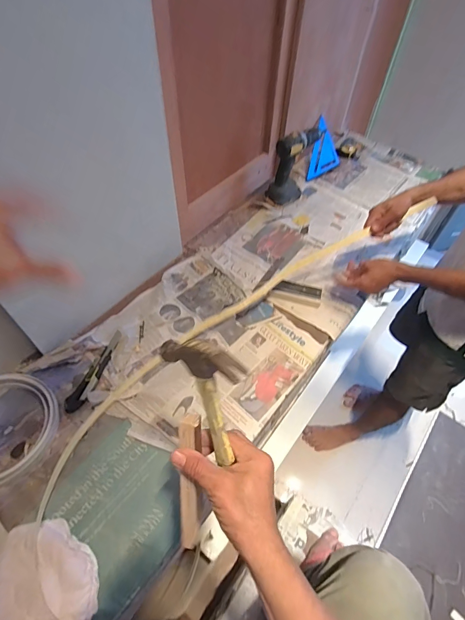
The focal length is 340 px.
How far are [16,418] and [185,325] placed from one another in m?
0.398

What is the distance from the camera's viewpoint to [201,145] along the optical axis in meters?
0.856

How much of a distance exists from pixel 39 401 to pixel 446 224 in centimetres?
211.3

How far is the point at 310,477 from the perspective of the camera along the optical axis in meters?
1.363

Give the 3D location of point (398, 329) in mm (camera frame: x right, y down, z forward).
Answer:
(585, 70, 1204)

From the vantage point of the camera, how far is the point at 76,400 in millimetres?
714

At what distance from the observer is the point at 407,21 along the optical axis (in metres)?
1.401

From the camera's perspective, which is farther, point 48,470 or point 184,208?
point 184,208

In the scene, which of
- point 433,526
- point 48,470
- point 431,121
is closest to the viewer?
point 48,470

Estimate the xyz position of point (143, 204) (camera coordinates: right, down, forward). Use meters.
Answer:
(-0.203, -0.239, 0.778)

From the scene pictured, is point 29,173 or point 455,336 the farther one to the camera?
point 455,336

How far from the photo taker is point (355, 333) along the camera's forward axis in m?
1.595

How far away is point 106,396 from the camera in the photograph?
28.53 inches

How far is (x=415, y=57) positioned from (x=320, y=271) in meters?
1.223

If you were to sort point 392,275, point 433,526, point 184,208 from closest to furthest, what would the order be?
1. point 392,275
2. point 184,208
3. point 433,526

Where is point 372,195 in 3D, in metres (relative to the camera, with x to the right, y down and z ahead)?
(0.474, -0.389, 1.163)

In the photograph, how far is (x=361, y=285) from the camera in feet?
2.660

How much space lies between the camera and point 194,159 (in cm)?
86.5

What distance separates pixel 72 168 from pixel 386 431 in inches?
58.50

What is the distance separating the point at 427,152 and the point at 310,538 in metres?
1.728

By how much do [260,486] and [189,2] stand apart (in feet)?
2.697

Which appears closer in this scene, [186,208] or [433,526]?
[186,208]

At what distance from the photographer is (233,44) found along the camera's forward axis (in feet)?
2.513
